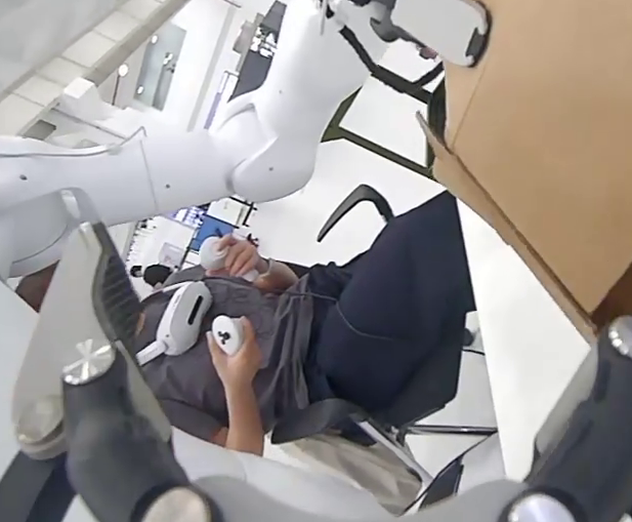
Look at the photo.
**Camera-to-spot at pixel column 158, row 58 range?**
The spot at pixel column 158, row 58 sits 624.3 cm from the camera.

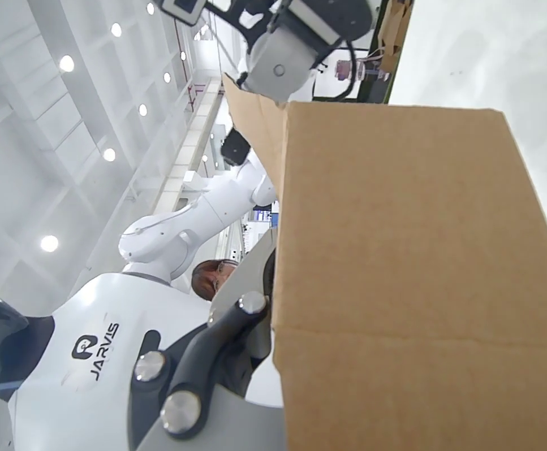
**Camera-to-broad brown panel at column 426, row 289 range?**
The broad brown panel at column 426, row 289 sits 5.8 cm from the camera.

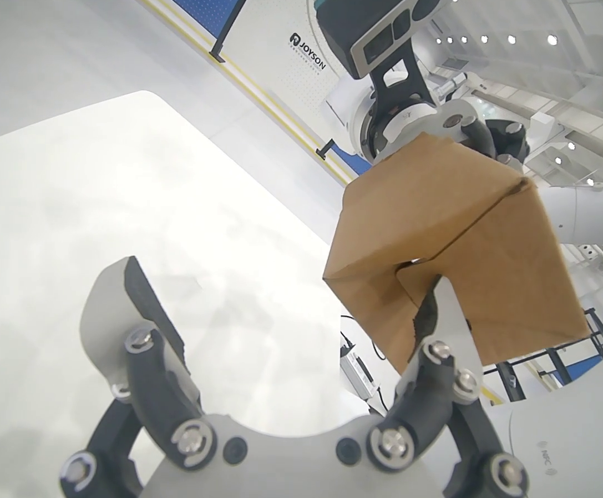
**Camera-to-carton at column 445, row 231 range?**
The carton at column 445, row 231 sits 9.5 cm from the camera.

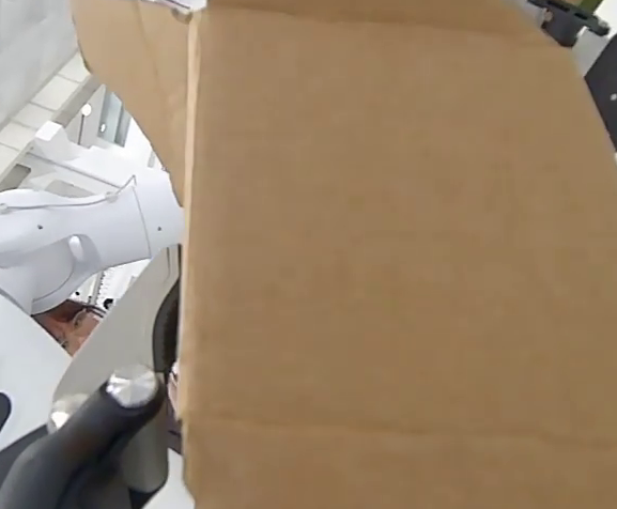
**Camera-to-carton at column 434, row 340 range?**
The carton at column 434, row 340 sits 7.0 cm from the camera.

